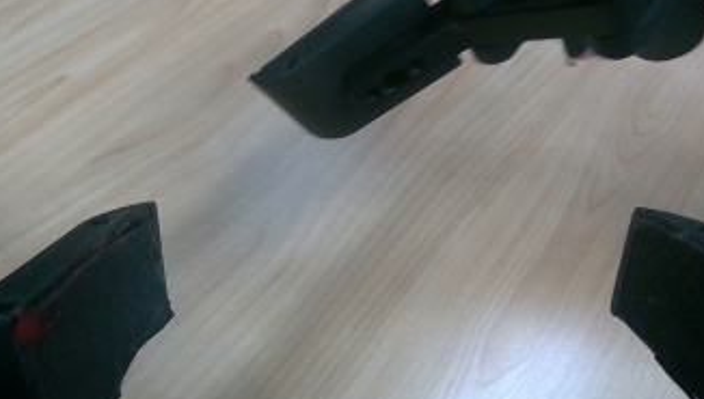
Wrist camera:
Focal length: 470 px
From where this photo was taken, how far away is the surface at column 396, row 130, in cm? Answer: The surface at column 396, row 130 sits about 28.4 centimetres away.
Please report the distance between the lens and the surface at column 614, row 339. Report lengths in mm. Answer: I'd say 243 millimetres.
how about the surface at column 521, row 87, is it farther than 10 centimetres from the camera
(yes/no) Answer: yes
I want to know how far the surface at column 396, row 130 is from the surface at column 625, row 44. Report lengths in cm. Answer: 20.7 centimetres
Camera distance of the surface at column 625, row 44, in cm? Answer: Close to 7.9 centimetres.
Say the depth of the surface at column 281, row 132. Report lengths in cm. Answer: Depth: 27.1 centimetres.
